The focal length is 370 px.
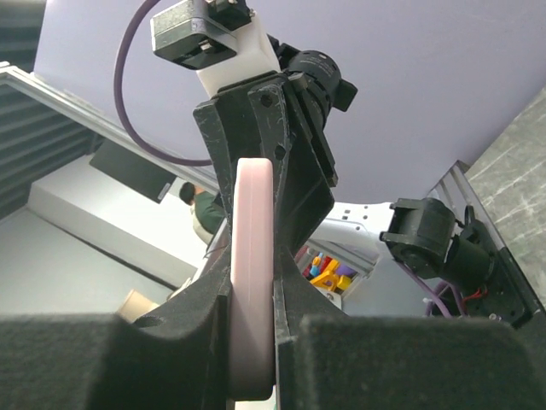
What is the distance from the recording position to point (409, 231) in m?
0.459

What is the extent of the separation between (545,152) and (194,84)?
604 millimetres

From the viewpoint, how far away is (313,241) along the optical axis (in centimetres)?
82.7

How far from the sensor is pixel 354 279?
0.912 m

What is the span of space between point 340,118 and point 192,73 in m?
0.303

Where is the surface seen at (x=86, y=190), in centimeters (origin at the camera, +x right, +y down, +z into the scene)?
(-171.9, -13.0, 340.4)

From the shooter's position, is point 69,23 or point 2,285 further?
point 2,285

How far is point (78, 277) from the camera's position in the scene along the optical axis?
10.151 feet

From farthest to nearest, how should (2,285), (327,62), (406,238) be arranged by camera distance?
(2,285) > (406,238) > (327,62)

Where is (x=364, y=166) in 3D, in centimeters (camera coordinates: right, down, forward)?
(18.9, -7.8, 76.1)

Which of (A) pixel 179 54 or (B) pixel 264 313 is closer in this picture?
(B) pixel 264 313

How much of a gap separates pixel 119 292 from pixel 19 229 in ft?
3.378

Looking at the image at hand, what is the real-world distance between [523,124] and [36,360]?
2.352 feet

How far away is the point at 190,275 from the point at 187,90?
2805 millimetres

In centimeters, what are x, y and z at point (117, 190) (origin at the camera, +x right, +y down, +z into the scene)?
(-149.6, -14.4, 355.1)

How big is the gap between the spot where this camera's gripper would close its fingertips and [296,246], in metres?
0.103

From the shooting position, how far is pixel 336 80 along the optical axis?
0.325 m

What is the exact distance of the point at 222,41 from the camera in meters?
0.219

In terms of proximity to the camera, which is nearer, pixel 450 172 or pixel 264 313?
pixel 264 313

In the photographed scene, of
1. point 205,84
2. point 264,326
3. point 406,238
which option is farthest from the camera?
point 406,238

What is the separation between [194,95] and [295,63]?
469 millimetres

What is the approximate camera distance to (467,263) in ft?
1.546

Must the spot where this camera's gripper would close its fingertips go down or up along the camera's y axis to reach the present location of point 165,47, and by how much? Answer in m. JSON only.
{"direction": "up", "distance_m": 0.111}

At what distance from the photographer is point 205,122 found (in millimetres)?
253

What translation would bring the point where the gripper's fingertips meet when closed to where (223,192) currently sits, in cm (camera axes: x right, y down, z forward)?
(-3.0, -2.7, 11.0)

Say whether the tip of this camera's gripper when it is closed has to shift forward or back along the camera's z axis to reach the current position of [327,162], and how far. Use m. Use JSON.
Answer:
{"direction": "forward", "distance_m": 0.118}

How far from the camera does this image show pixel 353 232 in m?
0.506
